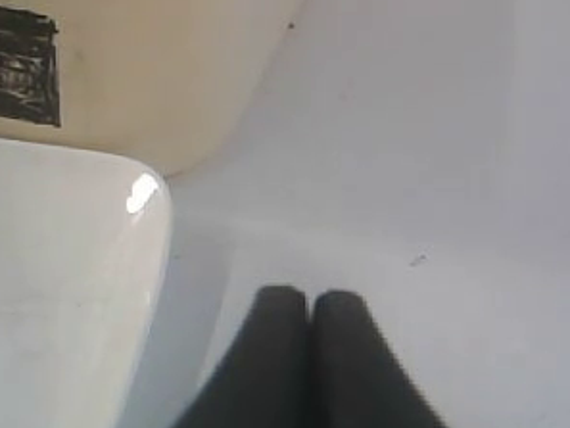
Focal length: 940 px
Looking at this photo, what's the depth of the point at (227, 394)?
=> It's roughly 91 mm from the lens.
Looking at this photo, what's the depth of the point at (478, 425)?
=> It's roughly 310 mm from the lens.
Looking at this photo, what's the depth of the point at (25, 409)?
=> It's roughly 303 mm from the lens.
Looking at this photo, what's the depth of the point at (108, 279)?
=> It's roughly 339 mm from the lens.
